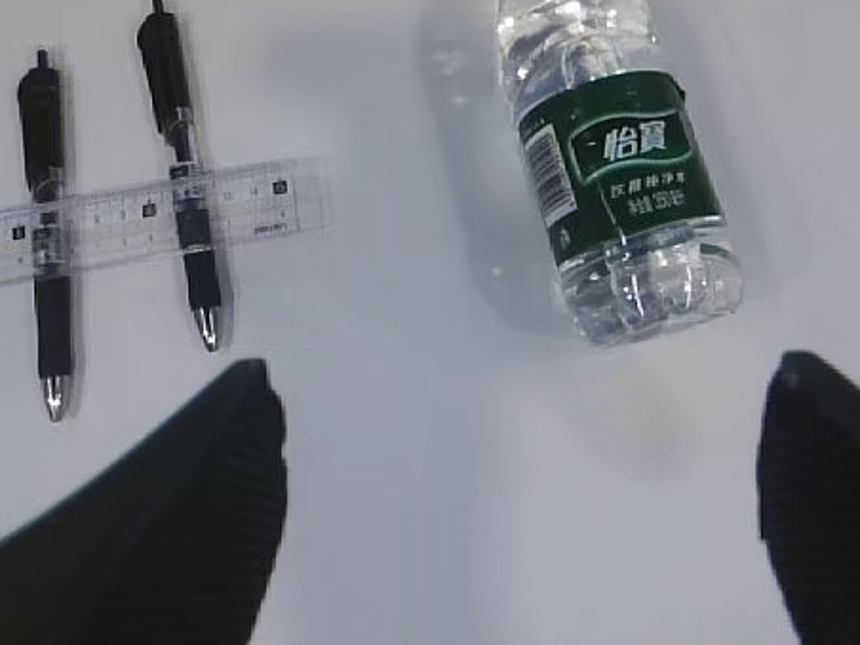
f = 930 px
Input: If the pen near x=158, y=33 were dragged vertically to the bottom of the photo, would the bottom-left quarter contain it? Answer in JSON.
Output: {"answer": "yes"}
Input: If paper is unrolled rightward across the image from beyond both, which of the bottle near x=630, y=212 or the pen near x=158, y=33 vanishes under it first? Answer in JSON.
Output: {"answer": "the pen"}
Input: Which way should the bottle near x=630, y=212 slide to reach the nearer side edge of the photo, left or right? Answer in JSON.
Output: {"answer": "right"}
